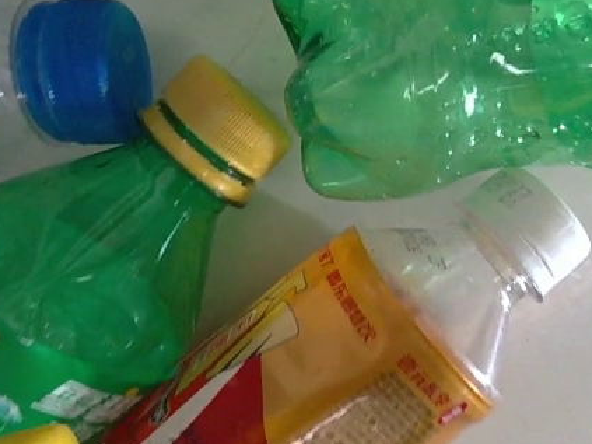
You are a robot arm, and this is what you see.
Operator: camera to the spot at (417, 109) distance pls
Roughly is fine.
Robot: approx. 4 inches
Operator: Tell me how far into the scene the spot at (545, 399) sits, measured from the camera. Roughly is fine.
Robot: approx. 7 inches
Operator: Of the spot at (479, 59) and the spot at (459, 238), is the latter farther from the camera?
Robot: yes
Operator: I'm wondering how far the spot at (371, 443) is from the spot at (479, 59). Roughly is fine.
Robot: approx. 3 inches
